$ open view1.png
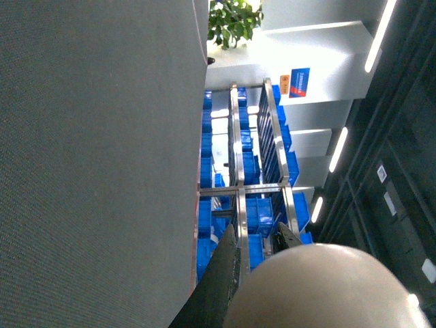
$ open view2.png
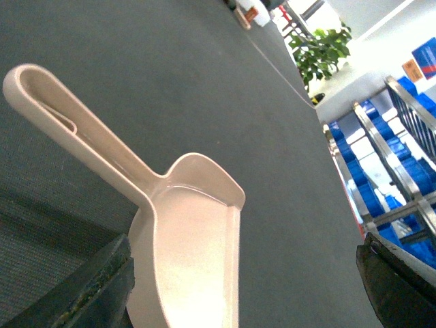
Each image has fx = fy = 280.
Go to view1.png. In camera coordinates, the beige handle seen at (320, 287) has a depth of seven centimetres.
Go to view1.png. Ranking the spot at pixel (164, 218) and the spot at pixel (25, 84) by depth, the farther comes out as the spot at pixel (164, 218).
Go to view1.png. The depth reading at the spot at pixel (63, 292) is twenty-two centimetres.
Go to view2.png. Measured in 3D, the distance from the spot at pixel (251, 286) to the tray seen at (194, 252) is ten centimetres.
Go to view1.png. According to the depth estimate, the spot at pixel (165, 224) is fifty centimetres from the camera.
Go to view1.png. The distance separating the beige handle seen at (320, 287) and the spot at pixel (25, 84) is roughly twenty-three centimetres.
